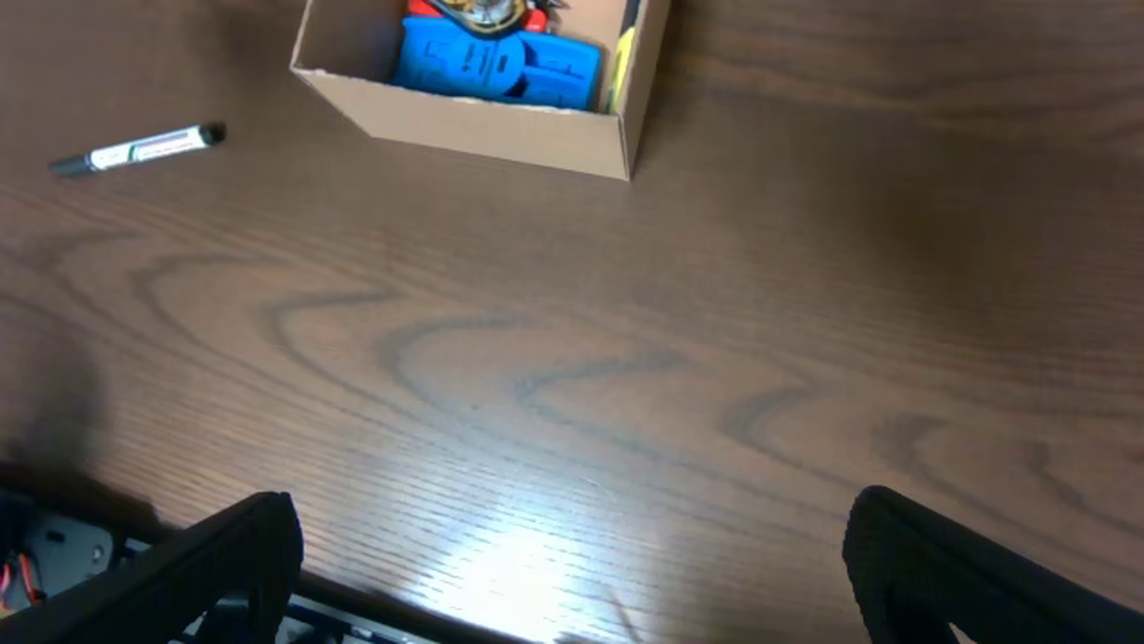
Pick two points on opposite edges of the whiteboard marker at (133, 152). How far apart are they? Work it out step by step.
Actual span ~ 14.0 cm
Edges: (51, 171), (226, 131)
Span in pixels = sqrt((226 - 51)**2 + (171 - 131)**2) = 180 px
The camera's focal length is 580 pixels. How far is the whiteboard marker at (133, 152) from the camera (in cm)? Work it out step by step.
Distance from the camera = focal length * actual span / span in pixels = 580 * 14.0 / 180 = 45.1 cm
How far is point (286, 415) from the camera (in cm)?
40.7
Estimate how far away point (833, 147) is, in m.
0.372
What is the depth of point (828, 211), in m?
0.369
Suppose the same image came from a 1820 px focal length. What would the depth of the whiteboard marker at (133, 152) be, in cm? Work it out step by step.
Distance from the camera = focal length * actual span / span in pixels = 1820 * 14.0 / 180 = 141.6 cm
